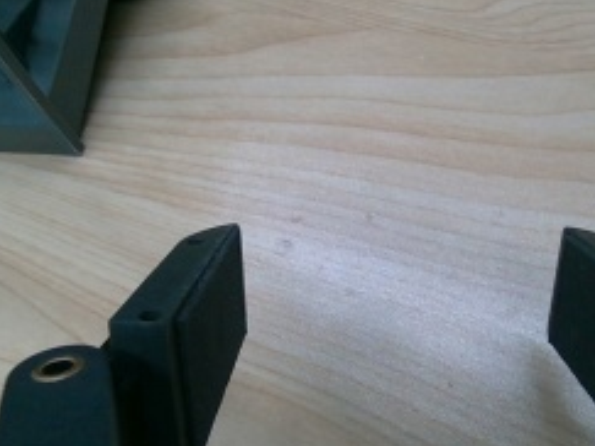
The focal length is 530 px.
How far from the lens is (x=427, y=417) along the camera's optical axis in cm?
11.5

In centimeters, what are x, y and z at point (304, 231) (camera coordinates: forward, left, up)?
(14.8, -0.3, -0.3)

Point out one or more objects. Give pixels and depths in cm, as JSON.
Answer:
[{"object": "basket", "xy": [20, 86], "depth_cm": 16.8}]

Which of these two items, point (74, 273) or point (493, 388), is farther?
point (74, 273)

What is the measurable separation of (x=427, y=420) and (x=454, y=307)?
0.028 meters

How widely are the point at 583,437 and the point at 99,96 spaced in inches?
7.27

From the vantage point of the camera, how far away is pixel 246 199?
0.521 feet

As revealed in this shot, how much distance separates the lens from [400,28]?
184 mm

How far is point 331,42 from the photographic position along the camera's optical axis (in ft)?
0.616

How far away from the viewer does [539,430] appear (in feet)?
0.354

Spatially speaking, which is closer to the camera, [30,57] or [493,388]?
[493,388]

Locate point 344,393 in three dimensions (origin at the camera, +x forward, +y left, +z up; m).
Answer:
(0.122, -0.011, -0.040)

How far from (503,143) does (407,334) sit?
2.51 inches

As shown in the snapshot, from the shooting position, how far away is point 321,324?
5.23 inches

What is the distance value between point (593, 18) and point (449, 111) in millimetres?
61

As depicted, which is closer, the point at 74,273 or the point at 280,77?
the point at 74,273

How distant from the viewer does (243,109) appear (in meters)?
0.180

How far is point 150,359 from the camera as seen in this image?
2.83 inches
